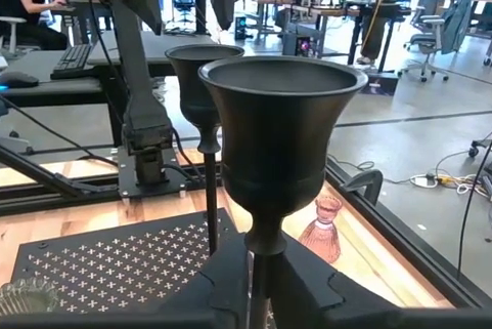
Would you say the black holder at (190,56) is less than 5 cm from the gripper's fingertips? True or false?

false

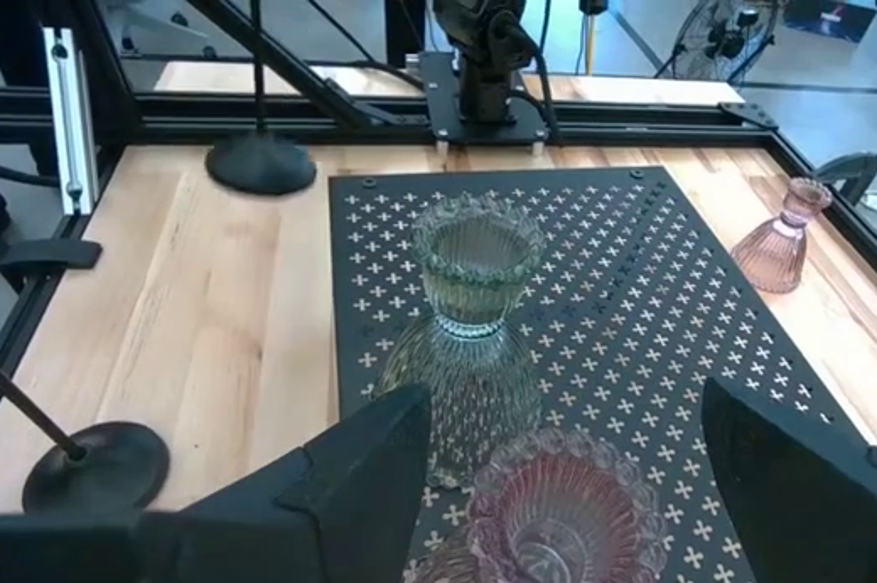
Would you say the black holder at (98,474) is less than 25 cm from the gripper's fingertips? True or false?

false

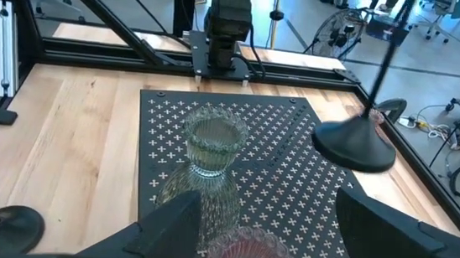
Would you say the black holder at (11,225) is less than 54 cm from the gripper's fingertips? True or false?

true

